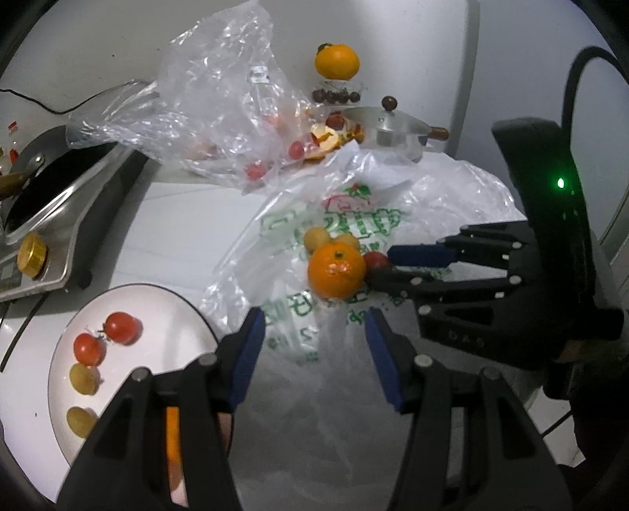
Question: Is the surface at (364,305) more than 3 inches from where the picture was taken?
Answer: yes

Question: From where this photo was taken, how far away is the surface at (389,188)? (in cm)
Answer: 23.5 centimetres

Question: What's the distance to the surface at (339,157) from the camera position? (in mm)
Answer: 202 millimetres

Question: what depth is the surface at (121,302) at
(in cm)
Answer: 14.9 centimetres

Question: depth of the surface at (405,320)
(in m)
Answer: 0.179 metres

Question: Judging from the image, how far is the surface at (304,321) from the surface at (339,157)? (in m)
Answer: 0.143 metres

